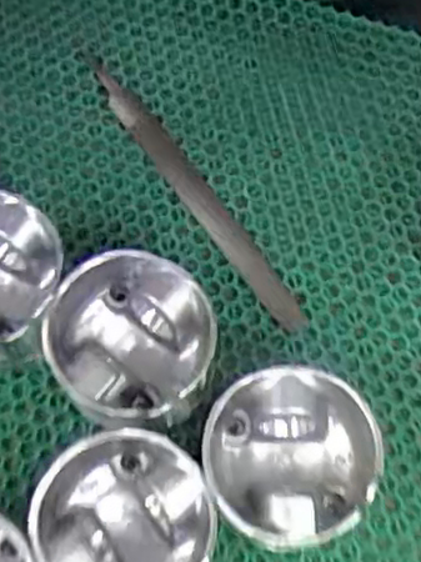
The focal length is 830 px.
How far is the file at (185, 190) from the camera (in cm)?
53.1
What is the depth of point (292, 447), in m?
0.40
